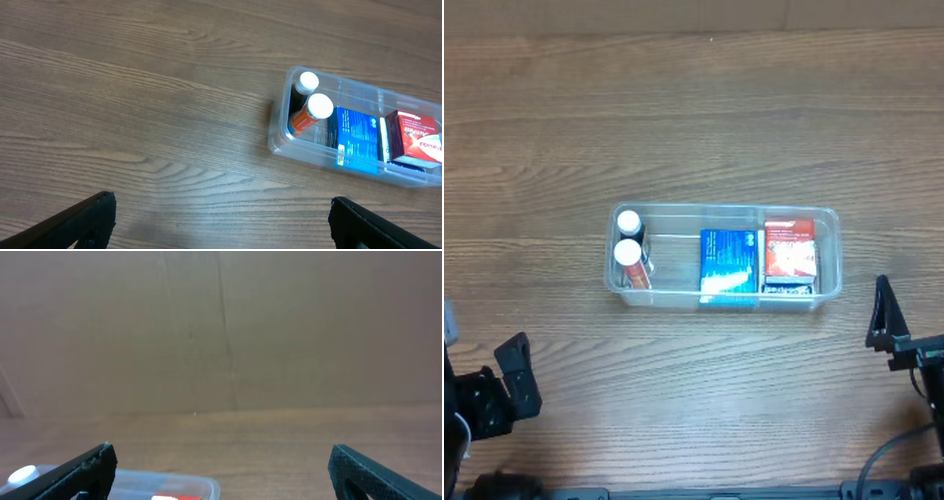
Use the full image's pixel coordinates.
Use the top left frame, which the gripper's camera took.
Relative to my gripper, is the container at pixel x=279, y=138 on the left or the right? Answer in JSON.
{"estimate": "right"}

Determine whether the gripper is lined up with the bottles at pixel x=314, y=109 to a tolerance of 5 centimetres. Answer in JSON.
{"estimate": false}

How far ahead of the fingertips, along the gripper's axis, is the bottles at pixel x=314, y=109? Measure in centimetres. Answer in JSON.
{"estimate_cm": 19.6}

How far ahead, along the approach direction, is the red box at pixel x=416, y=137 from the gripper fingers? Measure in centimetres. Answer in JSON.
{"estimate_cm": 25.8}

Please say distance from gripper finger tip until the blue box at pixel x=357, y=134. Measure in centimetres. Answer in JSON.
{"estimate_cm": 39.6}

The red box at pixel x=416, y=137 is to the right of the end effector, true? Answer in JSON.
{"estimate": true}

